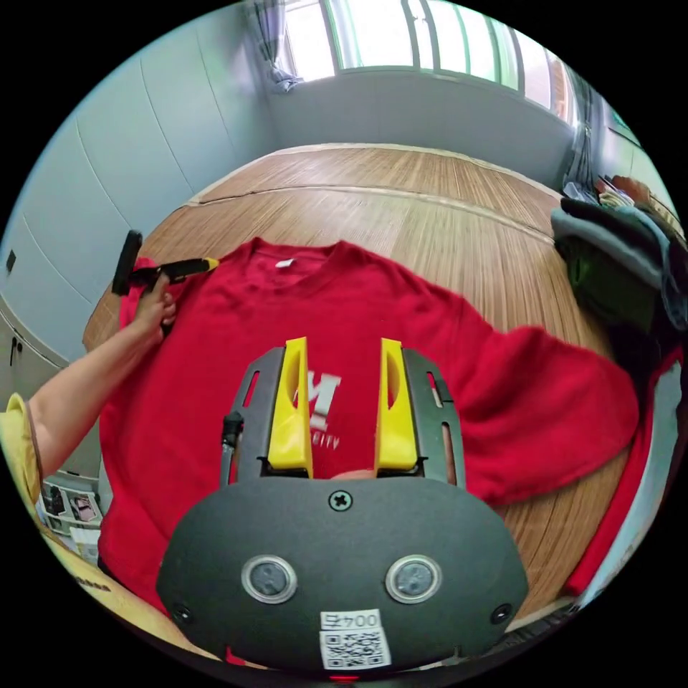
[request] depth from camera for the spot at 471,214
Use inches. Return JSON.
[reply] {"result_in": 12.6}
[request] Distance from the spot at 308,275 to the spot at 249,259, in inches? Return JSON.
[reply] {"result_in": 5.3}
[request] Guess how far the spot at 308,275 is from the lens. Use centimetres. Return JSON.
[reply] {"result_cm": 25.9}
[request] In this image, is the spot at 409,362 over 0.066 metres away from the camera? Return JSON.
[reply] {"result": true}
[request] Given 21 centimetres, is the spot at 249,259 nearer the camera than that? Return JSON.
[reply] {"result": false}
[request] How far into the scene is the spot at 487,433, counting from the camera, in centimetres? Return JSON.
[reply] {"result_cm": 14.5}
